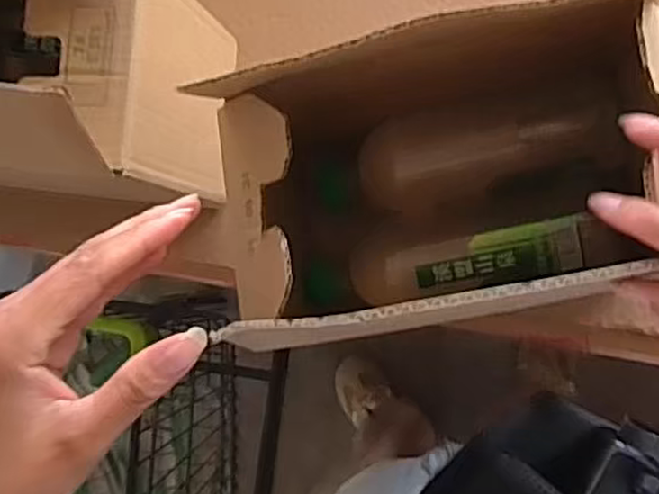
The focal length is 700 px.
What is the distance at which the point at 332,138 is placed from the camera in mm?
478

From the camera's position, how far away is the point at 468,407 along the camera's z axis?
1.237m

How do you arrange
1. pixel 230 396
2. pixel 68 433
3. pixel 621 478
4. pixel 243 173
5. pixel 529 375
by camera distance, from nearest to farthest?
pixel 68 433
pixel 243 173
pixel 621 478
pixel 230 396
pixel 529 375

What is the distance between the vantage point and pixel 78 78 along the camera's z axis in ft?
1.281

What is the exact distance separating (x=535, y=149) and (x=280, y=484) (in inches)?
36.08

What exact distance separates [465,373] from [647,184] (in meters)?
1.007

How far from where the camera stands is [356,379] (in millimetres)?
1275

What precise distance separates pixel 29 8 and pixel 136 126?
8.8 centimetres

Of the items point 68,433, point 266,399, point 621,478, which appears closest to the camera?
point 68,433

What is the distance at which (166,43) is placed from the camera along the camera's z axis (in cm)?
43.2

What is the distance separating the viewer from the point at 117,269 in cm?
28.0

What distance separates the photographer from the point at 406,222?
474mm

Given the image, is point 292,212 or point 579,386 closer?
point 292,212

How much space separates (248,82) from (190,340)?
0.381ft

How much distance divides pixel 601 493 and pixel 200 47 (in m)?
0.377

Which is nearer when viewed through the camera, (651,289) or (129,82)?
(651,289)

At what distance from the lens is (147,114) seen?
413mm

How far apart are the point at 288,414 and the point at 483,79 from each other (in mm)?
892

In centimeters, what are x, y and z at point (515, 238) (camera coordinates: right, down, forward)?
(11.5, -0.6, 42.8)

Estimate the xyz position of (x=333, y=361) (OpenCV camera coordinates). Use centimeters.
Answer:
(0.8, 20.5, 127.5)

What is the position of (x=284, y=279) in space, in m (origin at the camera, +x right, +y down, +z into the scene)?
(-0.020, 0.014, 0.315)

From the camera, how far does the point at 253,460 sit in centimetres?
103.5

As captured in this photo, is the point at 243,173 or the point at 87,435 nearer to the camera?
the point at 87,435
